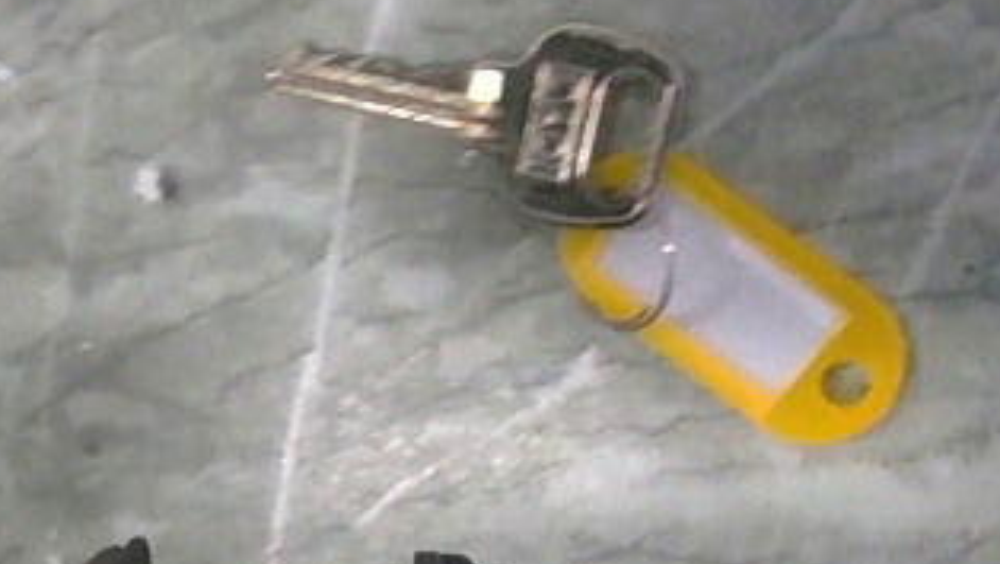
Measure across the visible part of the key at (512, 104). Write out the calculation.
Real size ≈ 4.2 cm
Edge pixels: (363, 54), (665, 155)
Apparent size = √((665 - 363)² + (155 - 54)²) = 318 px
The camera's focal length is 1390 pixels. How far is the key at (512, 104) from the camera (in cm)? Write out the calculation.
Depth = focal length · real size / apparent size = 1390 · 4.2 / 318 = 18.4 cm
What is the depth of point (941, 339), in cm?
17.5
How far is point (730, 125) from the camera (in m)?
0.17
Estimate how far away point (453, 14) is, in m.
0.18
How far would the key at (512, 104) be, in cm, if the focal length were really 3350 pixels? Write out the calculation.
Depth = focal length · real size / apparent size = 3350 · 4.2 / 318 = 44.2 cm
